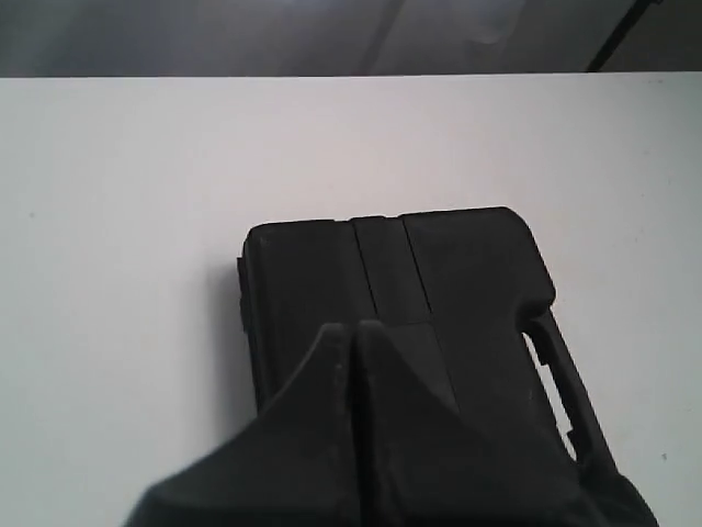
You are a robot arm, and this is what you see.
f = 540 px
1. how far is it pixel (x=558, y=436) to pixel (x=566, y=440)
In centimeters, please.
Approx. 4.7 cm
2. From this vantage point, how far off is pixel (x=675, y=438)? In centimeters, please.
Approx. 41.0 cm
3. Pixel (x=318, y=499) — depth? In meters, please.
Approx. 0.054 m
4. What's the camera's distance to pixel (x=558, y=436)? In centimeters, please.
Approx. 32.6 cm
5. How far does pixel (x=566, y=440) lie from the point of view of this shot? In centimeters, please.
Approx. 36.5 cm
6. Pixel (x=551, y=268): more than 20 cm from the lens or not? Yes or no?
Yes
